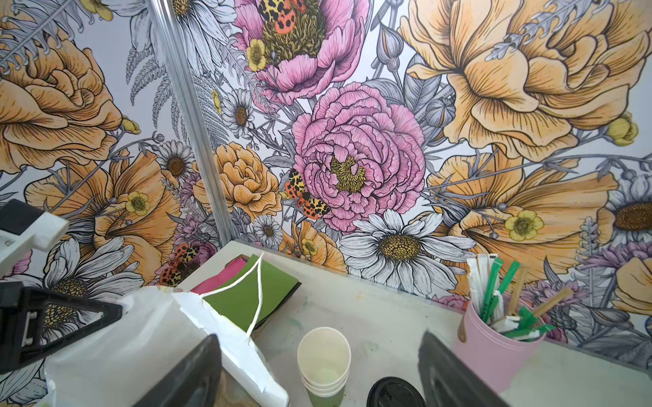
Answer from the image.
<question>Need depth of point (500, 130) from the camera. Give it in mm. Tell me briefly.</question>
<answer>Approximately 406 mm.</answer>
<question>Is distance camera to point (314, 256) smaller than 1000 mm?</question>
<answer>yes</answer>
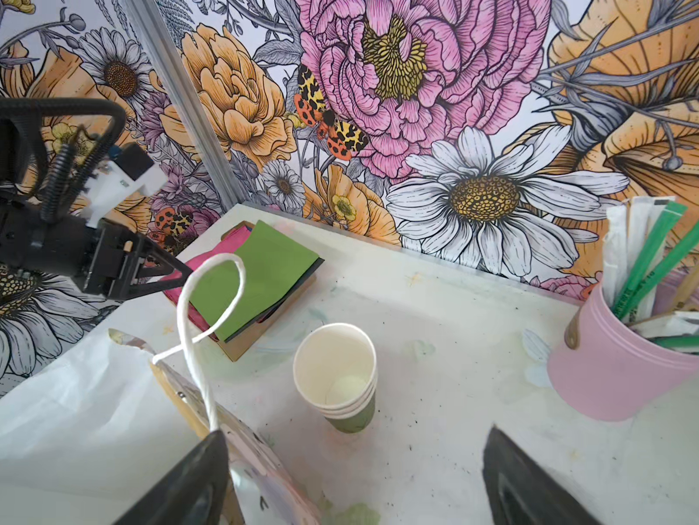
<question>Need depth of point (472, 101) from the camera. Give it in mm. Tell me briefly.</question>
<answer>Approximately 389 mm.</answer>
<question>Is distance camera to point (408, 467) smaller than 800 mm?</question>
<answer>yes</answer>
